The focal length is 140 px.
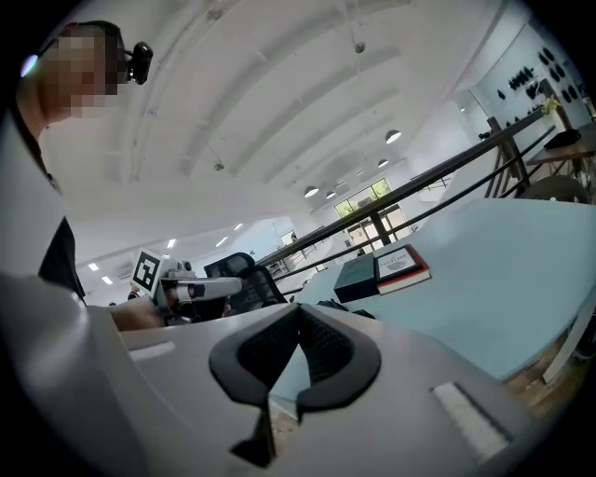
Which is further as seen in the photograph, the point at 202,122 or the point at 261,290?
the point at 202,122

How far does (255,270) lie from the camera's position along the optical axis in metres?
0.995

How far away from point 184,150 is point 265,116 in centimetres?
190.9

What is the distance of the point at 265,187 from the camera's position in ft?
16.783

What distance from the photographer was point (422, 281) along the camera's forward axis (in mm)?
339

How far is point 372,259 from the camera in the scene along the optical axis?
54.7cm

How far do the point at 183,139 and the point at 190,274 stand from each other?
3.262 m

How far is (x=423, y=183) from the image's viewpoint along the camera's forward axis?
2.264ft

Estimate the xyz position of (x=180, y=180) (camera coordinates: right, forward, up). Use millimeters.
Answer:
(-2914, 2671, 1325)

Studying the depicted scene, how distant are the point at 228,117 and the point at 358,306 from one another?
3.502m

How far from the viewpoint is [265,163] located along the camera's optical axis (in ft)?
13.338

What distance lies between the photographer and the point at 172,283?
18.4 cm

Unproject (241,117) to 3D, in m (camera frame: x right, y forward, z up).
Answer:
(-1.232, 2.321, 2.458)

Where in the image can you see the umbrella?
(350, 310)

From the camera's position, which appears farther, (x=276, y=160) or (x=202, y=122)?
(x=276, y=160)

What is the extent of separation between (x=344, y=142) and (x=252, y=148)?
3.321 metres

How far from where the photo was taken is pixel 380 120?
3798mm

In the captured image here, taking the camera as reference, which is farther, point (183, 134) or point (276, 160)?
point (276, 160)
